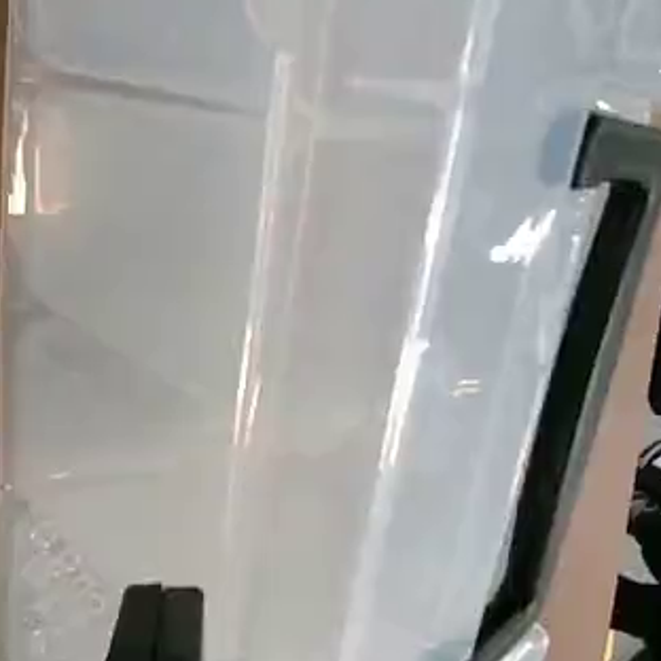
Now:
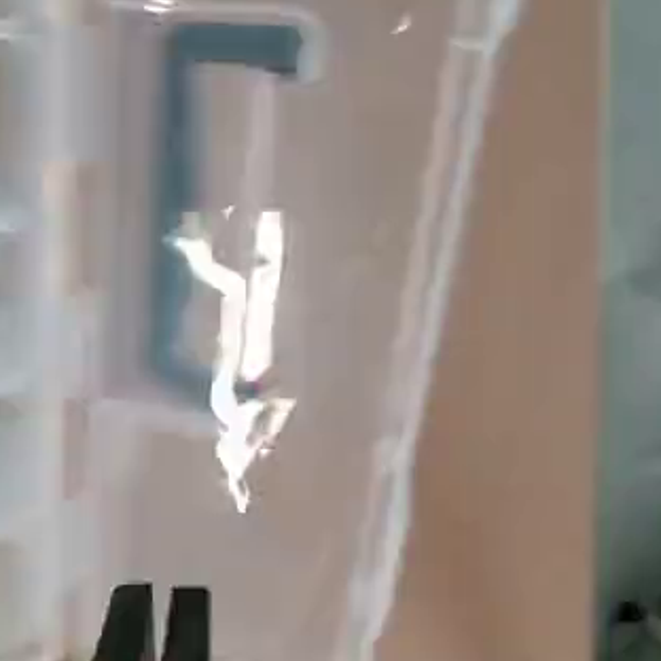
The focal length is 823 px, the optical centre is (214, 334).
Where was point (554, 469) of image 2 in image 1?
[604, 524]
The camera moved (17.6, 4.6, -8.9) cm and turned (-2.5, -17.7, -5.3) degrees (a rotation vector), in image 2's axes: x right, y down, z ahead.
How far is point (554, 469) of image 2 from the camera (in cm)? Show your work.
Same point in image 1: (604, 524)
Lens distortion: small
With the camera's turn undone = (604, 524) rotated by (2.5, 17.7, 5.3) degrees = (950, 581)
Shift in x = 950 - 554 = 396 px
Pixels from centre = 950 - 214 = 736 px
Depth = (focal length × move right - pixels from centre × move ahead) / shift = (823 × 17.6 - 736 × (-8.9)) / 396 = (14484.8 - (-6550.4)) / 396 = 21035.2 / 396 = 53.1 cm
